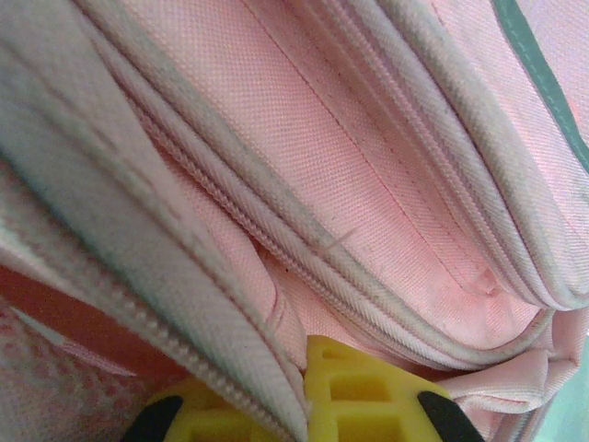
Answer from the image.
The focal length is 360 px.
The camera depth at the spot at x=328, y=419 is 5.7 centimeters.
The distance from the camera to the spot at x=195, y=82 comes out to 6.3 centimeters.
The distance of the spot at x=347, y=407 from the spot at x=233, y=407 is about 1.9 centimeters.
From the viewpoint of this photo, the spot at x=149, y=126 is 6.3 centimeters away.
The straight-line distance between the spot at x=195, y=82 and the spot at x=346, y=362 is 6.2 centimeters.
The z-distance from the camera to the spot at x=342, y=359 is 7.6 centimeters.
